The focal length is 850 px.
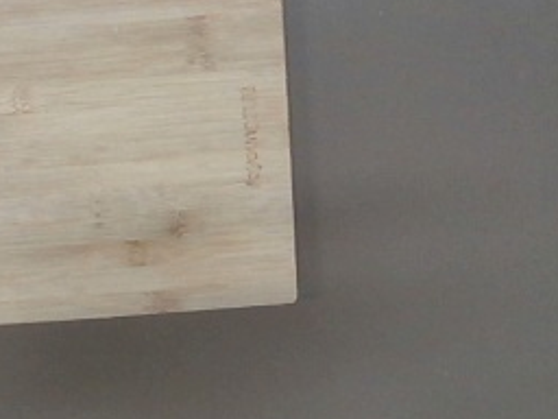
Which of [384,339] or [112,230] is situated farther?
[384,339]

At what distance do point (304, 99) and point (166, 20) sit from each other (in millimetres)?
110

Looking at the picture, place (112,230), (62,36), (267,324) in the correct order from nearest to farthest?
(62,36) → (112,230) → (267,324)

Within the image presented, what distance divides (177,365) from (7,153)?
19.6 cm

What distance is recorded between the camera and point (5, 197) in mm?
561

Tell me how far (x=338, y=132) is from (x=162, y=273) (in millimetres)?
157

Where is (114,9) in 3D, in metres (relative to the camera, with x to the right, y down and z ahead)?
(-0.108, -0.132, 0.543)

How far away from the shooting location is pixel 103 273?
58.3 centimetres

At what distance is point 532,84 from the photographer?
0.610 m

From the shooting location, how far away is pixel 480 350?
650 mm

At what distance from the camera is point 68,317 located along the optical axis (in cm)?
58.7

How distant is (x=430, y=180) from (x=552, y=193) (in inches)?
3.48

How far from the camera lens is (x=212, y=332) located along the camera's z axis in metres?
0.616

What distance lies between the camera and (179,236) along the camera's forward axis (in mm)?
585

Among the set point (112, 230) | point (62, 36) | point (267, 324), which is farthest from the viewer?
point (267, 324)

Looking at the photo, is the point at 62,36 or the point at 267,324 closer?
the point at 62,36

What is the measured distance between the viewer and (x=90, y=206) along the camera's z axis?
1.873 feet

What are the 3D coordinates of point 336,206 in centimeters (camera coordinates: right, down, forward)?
(3.9, -0.3, 60.9)

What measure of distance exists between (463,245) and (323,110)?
141 millimetres

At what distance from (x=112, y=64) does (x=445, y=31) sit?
229 mm

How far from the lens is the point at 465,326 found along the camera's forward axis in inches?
25.34

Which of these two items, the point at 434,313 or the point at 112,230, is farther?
the point at 434,313

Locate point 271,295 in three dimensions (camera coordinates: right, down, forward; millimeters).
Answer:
(-7, 60, 604)
